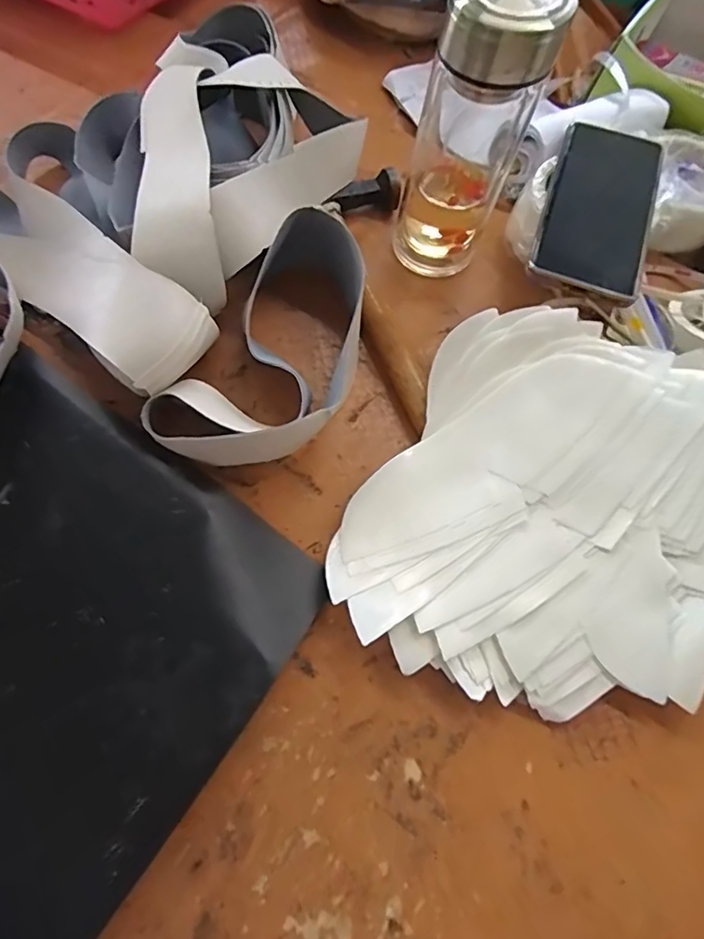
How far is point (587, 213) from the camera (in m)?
0.409
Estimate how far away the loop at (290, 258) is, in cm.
40.2
